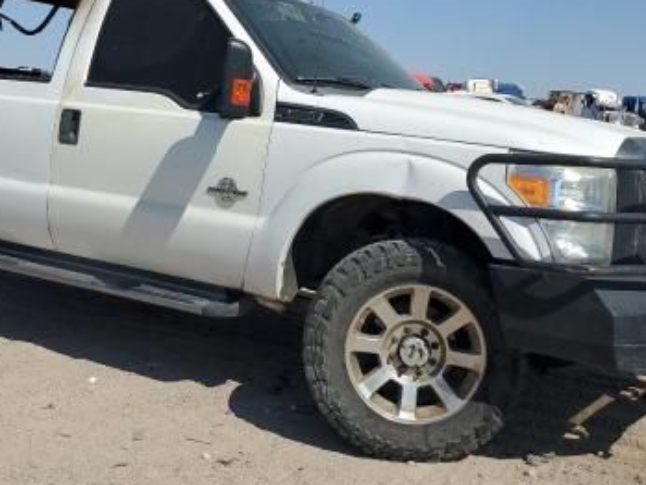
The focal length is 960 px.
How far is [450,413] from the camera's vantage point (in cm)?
399

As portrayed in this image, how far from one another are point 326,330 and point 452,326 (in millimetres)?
529

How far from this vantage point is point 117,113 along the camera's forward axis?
4841 mm

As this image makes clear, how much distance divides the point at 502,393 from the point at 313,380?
78cm

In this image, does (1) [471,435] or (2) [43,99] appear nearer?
(1) [471,435]

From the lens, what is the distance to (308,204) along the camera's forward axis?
4.26m

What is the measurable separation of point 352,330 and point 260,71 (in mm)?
1292

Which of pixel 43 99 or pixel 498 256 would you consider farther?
pixel 43 99

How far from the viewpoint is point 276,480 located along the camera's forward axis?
12.5 feet

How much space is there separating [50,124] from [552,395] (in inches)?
117

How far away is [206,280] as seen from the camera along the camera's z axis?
465cm

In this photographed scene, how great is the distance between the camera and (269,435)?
4280mm

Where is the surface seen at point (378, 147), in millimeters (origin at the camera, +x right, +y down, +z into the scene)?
(235, -407, 4107)

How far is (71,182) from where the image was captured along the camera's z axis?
4.99m

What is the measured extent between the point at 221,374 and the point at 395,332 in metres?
1.37

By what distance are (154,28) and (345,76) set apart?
1.02 metres

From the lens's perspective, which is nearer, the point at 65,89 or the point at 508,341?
the point at 508,341

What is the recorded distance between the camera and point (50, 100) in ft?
16.7

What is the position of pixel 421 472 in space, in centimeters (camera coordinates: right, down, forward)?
(39, 92, 395)

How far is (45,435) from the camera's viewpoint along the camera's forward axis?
4091mm

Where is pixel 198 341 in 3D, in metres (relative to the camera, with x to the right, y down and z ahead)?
(-0.73, 0.58, 5.68)
